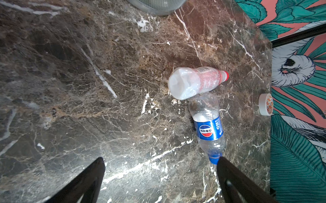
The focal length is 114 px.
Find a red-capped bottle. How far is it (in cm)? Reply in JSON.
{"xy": [195, 81], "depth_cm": 20.1}
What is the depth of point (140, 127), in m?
0.21
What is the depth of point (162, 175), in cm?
23.7
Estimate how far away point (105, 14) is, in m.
0.19
